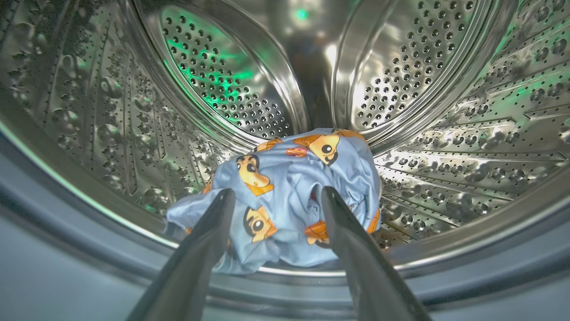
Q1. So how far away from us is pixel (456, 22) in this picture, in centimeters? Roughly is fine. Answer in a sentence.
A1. In this image, the depth of pixel (456, 22) is roughly 27 cm.

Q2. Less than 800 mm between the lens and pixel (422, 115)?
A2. yes

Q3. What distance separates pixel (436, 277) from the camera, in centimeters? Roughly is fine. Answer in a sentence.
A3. Seen from the camera, pixel (436, 277) lies at a depth of 13 cm.

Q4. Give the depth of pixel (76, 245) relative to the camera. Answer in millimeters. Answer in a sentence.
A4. Seen from the camera, pixel (76, 245) lies at a depth of 122 mm.

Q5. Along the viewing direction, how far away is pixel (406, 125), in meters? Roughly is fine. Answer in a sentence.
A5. The z-distance from the camera to pixel (406, 125) is 0.35 m.

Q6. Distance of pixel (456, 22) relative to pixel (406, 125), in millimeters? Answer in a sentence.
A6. The actual distance between pixel (406, 125) and pixel (456, 22) is close to 152 mm.

